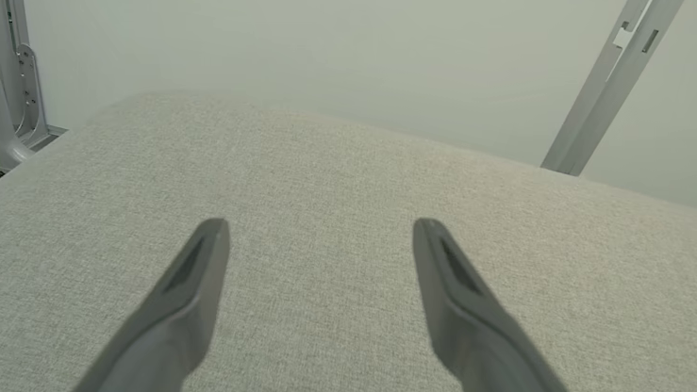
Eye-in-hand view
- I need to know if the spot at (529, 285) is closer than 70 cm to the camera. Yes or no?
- Yes
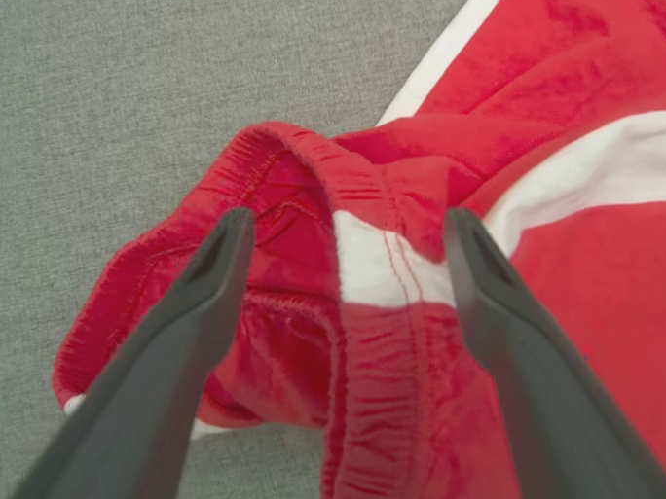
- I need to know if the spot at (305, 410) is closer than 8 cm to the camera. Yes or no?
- No
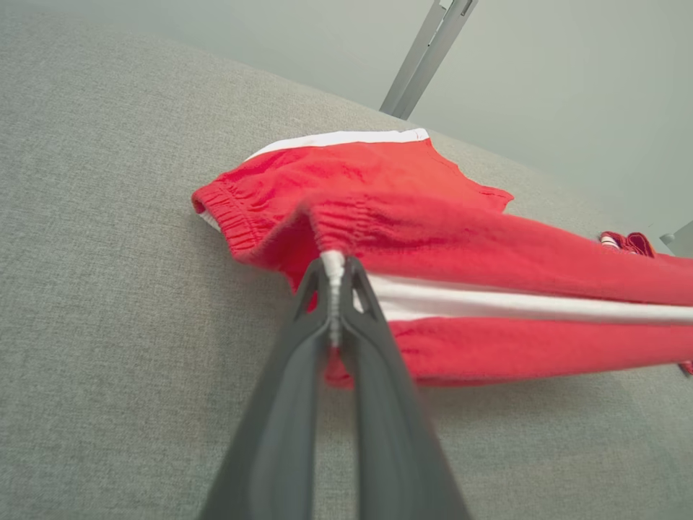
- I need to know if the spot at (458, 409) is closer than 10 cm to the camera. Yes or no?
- No
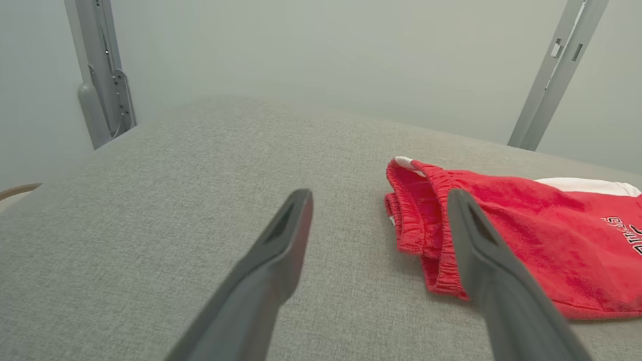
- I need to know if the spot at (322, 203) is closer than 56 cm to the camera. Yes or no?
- Yes
